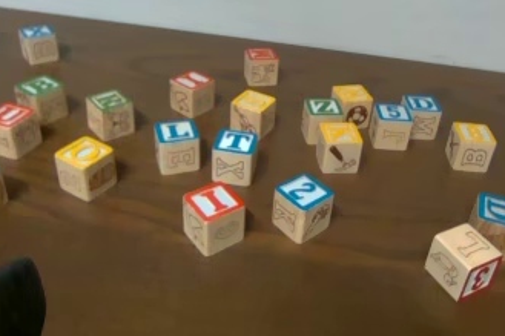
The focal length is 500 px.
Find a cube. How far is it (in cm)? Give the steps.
Pixel: (465, 256)
Endpoints: (437, 235), (488, 286)
Apparent span = sqrt((488 - 437)**2 + (286 - 235)**2) = 72 px
True span ~ 4.4 cm
Distance from the camera = focal length * true span / apparent span = 500 * 4.4 / 72 = 30.6 cm
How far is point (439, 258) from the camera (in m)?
0.308
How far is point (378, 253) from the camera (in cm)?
33.4
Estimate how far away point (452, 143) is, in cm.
42.5
